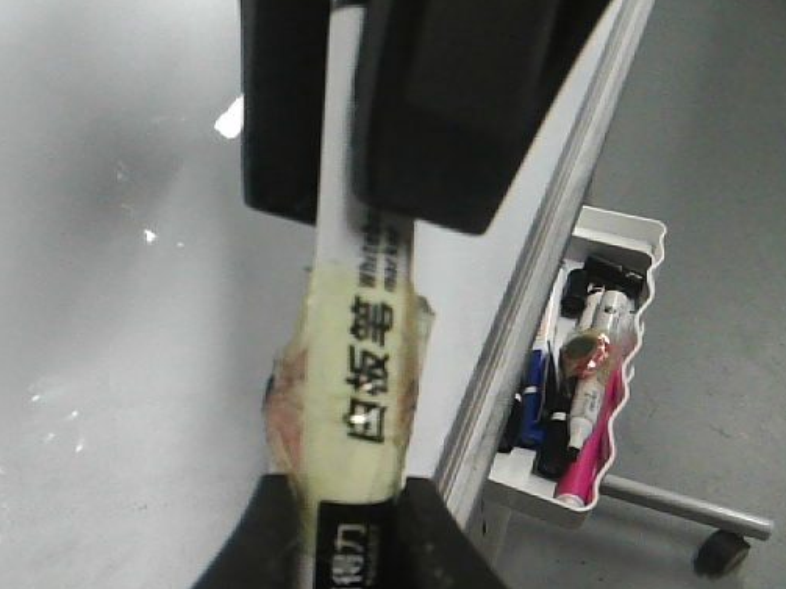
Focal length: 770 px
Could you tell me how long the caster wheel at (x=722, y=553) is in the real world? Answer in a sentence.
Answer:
I make the caster wheel at (x=722, y=553) about 0.073 meters.
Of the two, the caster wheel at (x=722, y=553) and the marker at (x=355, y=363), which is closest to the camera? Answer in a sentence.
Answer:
The marker sits closer.
